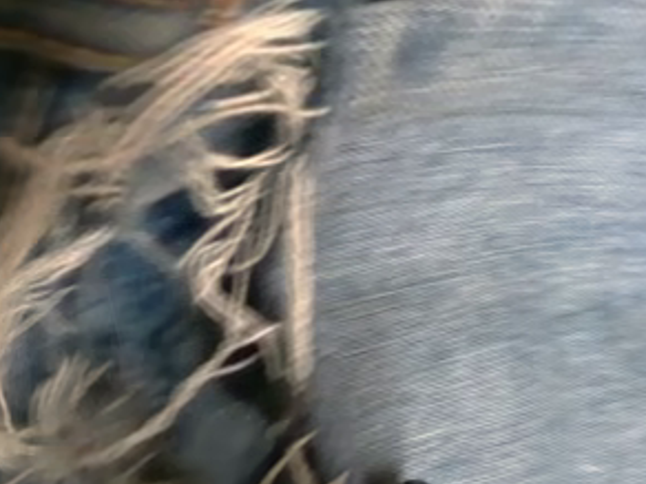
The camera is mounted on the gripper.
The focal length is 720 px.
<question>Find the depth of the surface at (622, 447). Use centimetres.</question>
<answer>15.1 cm.</answer>
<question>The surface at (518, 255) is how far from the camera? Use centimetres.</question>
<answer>Estimated at 13.5 cm.</answer>
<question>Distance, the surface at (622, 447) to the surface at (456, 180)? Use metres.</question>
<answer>That's roughly 0.066 m.</answer>
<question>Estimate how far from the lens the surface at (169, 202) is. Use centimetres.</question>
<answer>10.4 cm, roughly.</answer>
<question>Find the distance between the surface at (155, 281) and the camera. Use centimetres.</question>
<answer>The depth is 10.5 cm.</answer>
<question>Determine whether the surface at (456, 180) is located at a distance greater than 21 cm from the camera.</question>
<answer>No.</answer>
